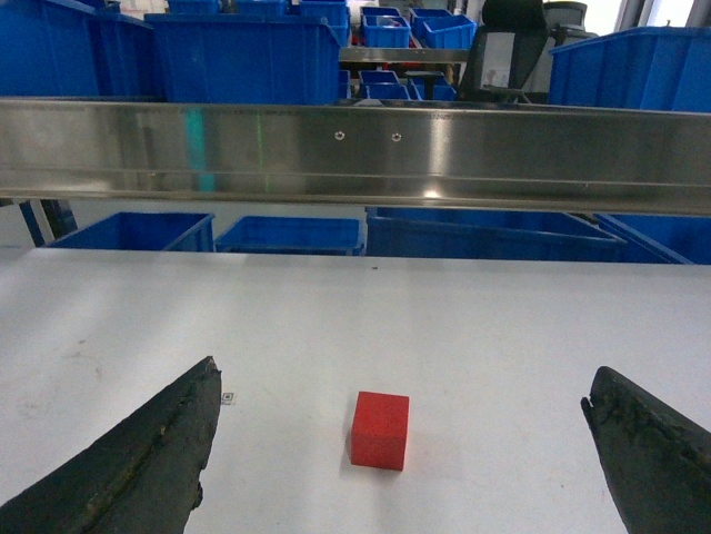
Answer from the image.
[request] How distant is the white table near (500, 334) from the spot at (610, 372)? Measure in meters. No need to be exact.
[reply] 0.35
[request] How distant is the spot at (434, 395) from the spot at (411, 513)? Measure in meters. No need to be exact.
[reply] 0.10
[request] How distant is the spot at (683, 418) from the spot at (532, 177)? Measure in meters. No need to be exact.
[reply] 0.42
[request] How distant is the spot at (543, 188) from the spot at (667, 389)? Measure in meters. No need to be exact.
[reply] 0.22
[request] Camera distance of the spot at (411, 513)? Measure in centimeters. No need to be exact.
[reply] 27
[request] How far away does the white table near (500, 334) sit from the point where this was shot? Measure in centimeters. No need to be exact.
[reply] 43
